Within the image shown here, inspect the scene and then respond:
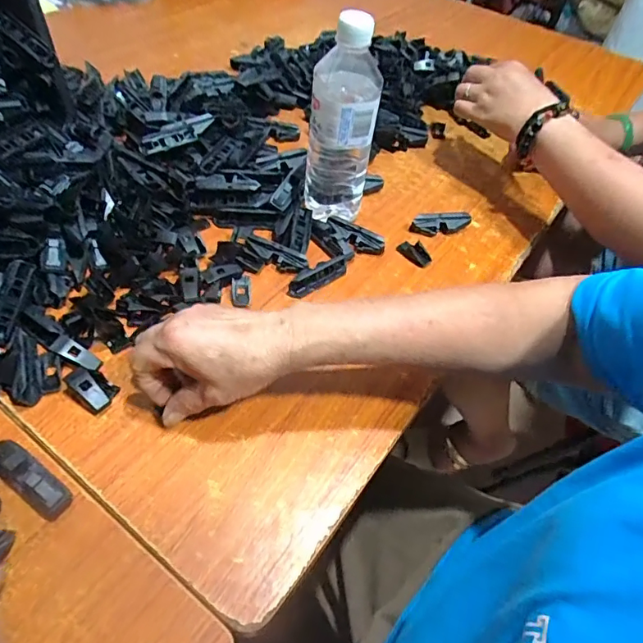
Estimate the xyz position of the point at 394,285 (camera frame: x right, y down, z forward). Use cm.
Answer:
(7.8, -3.9, 51.8)

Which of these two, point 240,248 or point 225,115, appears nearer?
point 240,248

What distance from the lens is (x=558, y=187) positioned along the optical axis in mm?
532

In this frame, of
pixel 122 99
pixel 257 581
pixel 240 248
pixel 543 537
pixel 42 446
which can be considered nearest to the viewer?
pixel 543 537

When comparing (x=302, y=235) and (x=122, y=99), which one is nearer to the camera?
(x=302, y=235)

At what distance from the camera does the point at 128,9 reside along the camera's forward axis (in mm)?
932

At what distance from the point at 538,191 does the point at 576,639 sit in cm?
57.4

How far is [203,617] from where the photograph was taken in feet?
1.015

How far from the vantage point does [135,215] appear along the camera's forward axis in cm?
50.4

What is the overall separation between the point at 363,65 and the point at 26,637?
0.511 m

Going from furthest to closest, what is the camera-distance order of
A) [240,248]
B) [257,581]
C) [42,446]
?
[240,248] → [42,446] → [257,581]

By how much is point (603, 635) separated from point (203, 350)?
26.5 centimetres

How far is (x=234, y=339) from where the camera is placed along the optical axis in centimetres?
34.1

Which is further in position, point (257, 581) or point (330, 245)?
point (330, 245)

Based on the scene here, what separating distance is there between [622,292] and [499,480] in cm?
69.4

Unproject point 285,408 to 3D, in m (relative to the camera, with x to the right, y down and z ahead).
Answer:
(-0.031, 0.075, 0.409)

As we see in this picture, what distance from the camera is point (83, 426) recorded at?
38.4 centimetres

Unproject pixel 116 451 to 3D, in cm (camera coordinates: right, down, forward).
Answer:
(-16.0, 10.1, 37.3)

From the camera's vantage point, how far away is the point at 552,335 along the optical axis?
1.110 ft

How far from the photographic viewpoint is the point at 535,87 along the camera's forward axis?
557 mm

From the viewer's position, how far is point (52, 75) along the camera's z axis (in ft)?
1.783

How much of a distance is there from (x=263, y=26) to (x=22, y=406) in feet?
2.798

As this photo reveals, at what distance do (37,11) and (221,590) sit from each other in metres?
0.592
